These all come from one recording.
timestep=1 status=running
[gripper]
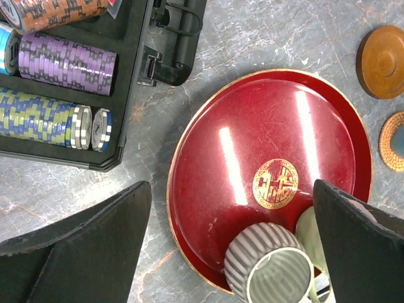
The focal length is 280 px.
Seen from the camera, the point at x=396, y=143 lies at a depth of 41 centimeters.
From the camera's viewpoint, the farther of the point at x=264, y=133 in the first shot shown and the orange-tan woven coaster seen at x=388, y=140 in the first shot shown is the orange-tan woven coaster seen at x=388, y=140 in the first shot shown.
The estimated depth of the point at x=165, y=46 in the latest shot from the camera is 32 centimeters.
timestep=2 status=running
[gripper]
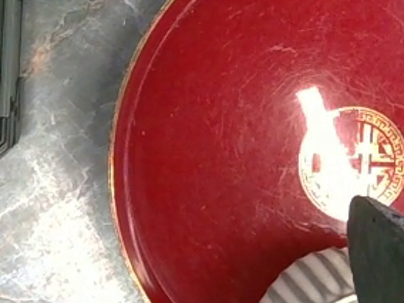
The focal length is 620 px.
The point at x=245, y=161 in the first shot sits 36 centimeters from the camera.
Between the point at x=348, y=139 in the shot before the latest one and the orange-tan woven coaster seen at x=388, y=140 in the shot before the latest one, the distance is 8 centimeters.
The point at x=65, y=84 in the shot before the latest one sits 25 centimeters from the camera.
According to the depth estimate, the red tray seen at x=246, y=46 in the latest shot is 37 centimeters from the camera.
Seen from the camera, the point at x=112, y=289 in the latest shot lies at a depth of 38 centimeters.
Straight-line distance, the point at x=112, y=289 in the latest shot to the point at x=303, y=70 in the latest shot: 18 centimeters.
